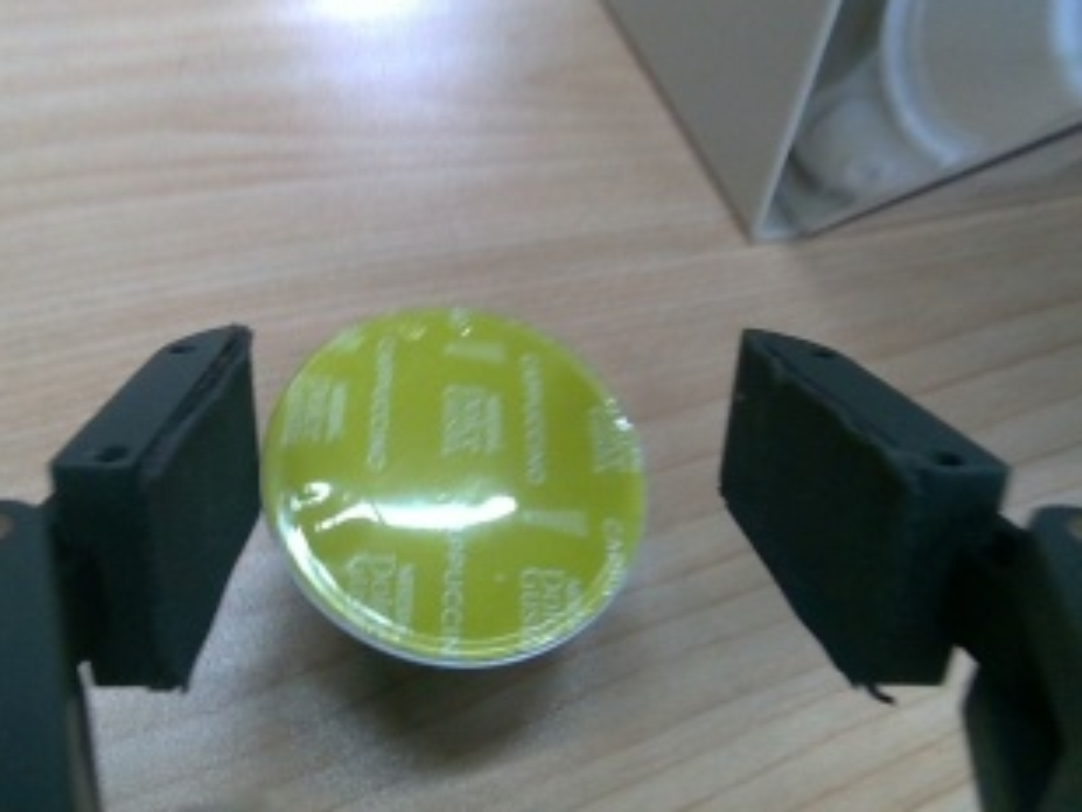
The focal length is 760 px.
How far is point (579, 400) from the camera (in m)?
0.11
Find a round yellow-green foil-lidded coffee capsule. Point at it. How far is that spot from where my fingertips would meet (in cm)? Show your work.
Where the fingertips would meet: at (478, 359), depth: about 10.8 cm
Round yellow-green foil-lidded coffee capsule: at (456, 481), depth: about 10.2 cm
Forward = object depth - fingertip depth = 10.2 - 10.8 = -0.6 cm
Right of the fingertips: about -0.3 cm
Down from the fingertips: about 1.7 cm
Total distance = sqrt(forward^2 + right^2 + down^2) = sqrt((-0.6)^2 + (-0.3)^2 + 1.7^2) = 1.8 cm
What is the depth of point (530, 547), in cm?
9.9
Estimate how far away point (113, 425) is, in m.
0.07
